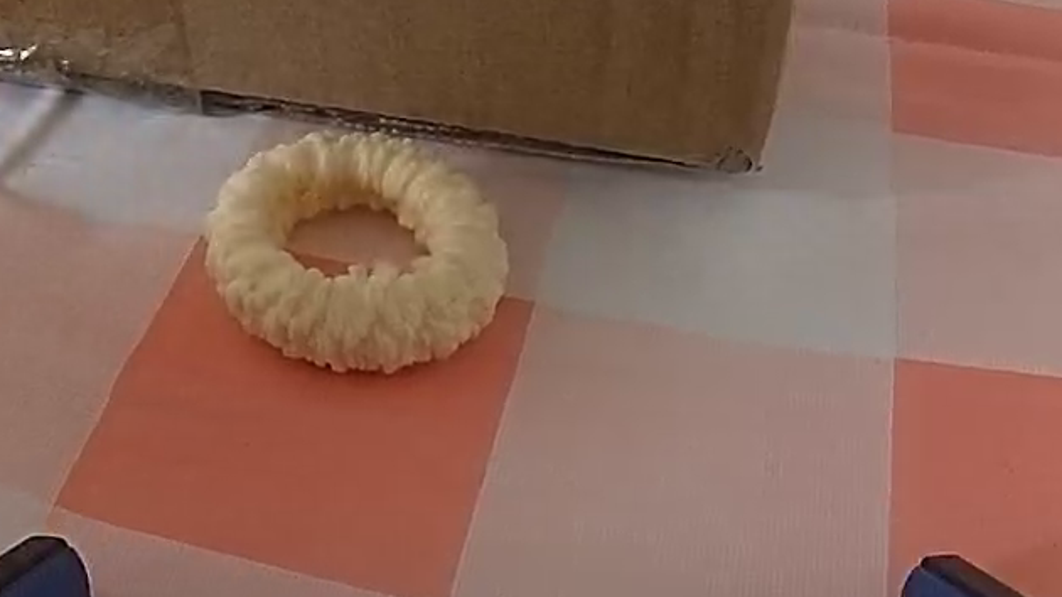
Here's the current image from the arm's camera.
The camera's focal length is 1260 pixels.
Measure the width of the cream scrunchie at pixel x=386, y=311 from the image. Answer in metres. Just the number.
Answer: 0.044
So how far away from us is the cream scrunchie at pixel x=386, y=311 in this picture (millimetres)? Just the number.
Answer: 173
